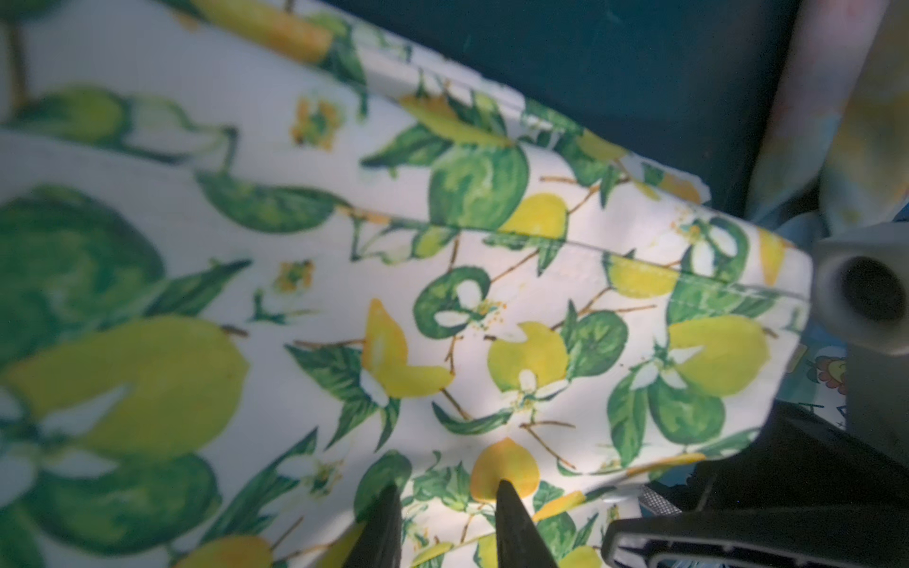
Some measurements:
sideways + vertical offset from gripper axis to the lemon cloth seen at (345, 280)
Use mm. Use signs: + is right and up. (-22, +61)
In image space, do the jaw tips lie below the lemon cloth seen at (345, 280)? yes
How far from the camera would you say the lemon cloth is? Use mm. 66
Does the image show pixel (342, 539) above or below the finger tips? below
